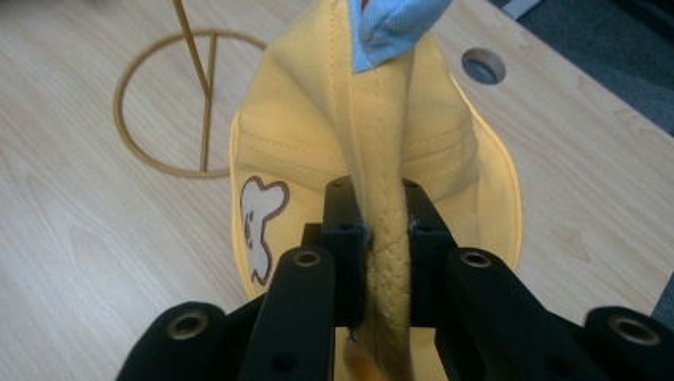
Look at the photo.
| camera depth of the spot at pixel x=102, y=234 | 262 millimeters. |
| quilted yellow brim pixel | x=387, y=262 |
